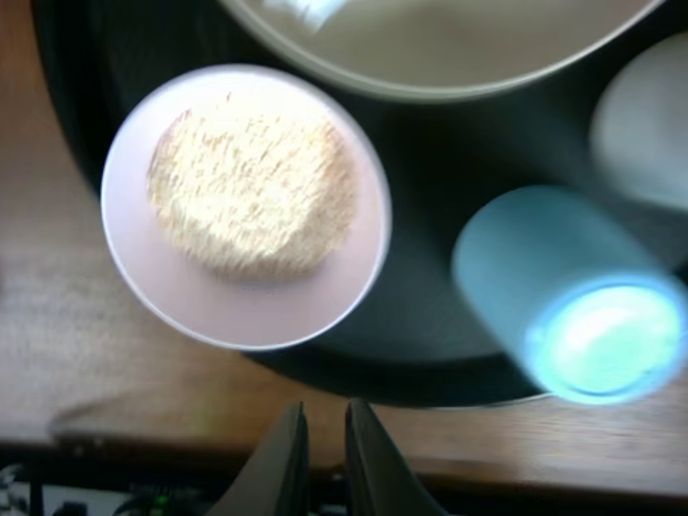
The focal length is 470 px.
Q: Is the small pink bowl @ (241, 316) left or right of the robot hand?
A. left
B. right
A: A
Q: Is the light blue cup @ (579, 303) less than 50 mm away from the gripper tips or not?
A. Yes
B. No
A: B
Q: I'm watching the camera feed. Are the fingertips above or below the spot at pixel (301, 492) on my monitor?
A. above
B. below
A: A
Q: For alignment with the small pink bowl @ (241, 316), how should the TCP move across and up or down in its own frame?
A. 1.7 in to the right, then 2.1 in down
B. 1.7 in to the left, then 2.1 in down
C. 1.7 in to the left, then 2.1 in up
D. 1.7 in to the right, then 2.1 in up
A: B
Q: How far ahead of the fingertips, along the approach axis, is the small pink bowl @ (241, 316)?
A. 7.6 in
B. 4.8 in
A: B
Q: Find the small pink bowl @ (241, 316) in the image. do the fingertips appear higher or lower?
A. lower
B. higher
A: A
